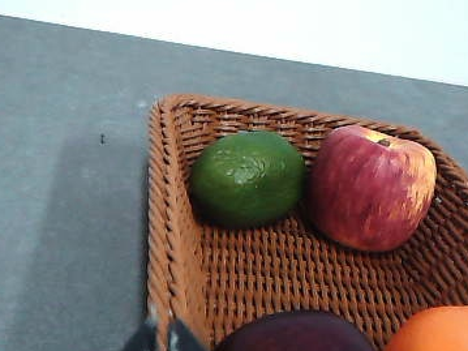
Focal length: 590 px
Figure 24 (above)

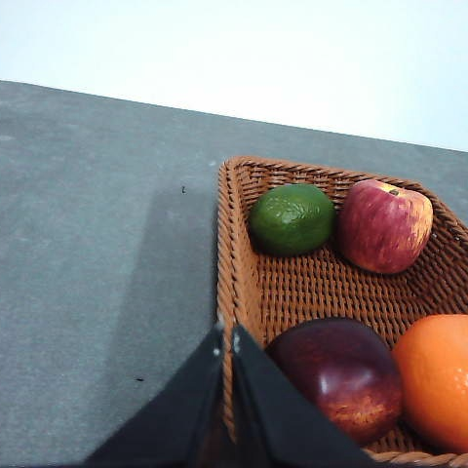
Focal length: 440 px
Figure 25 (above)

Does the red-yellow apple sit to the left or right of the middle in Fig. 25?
right
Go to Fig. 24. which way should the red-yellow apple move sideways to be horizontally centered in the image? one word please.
left
